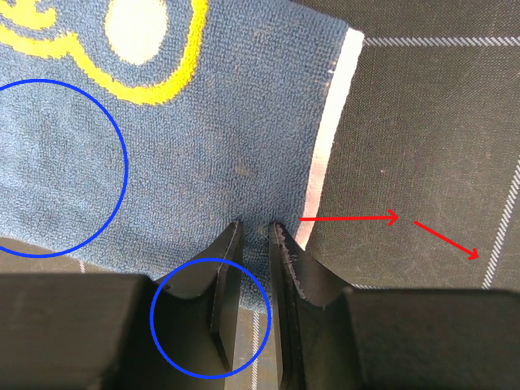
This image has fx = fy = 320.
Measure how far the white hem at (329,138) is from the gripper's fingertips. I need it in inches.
2.1 inches in a straight line.
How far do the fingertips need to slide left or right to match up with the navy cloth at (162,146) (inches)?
Best guess: 1.6 inches to the left.
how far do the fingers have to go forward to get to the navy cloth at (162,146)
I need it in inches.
Approx. 0.8 inches.
